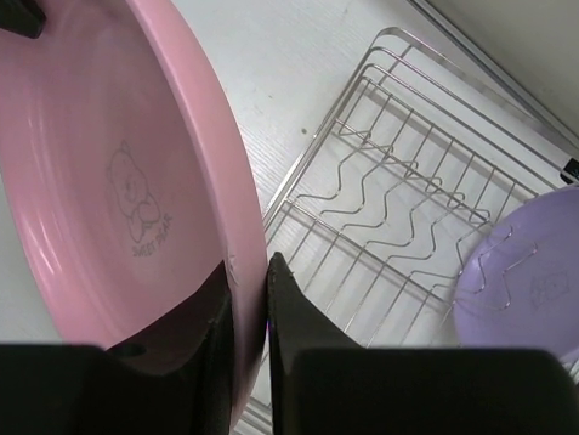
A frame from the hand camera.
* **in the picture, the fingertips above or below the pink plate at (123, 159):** below
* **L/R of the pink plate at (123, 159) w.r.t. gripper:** left
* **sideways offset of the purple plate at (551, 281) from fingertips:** 271 millimetres to the right
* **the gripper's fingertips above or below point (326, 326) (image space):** above
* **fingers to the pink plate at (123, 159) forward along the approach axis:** 56 millimetres
